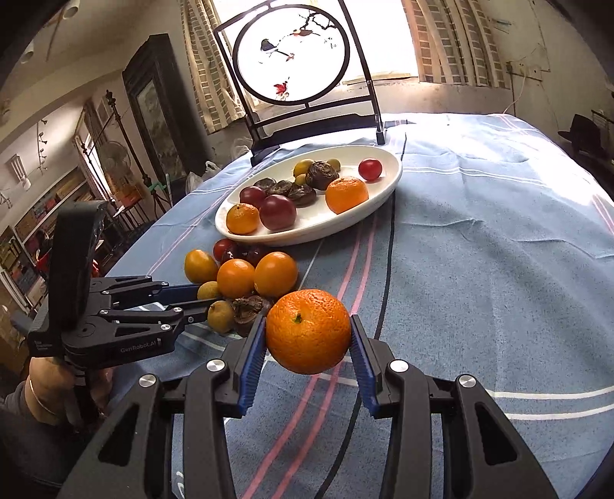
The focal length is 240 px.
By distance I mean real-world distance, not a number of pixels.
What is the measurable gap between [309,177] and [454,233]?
0.644ft

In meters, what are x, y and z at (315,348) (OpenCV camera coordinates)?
(0.003, 0.039, 0.100)

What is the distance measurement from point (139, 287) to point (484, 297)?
29.1 centimetres

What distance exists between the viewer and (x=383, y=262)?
0.195m

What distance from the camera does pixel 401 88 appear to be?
881 millimetres

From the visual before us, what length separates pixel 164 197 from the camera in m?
1.805

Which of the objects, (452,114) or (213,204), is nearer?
(213,204)

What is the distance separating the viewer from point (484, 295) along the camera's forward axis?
13.5 cm

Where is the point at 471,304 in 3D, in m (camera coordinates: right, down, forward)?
(0.113, 0.030, 0.134)

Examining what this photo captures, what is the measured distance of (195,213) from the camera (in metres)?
0.447

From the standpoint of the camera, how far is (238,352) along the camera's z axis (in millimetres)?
88

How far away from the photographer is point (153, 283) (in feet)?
0.641

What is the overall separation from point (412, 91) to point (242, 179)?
1003 millimetres

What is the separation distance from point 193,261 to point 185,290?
0.110ft

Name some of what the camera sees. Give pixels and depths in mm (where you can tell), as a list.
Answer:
- mandarin (307, 329): 102 mm
- blue striped cloth (479, 268): 153 mm
- black-framed round painted screen (291, 57)
- white oval plate (388, 188): 215 mm
- thin black cable (388, 268)

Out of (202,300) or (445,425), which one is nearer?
(445,425)

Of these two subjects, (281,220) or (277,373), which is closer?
(277,373)

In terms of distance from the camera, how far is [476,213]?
19.4 centimetres
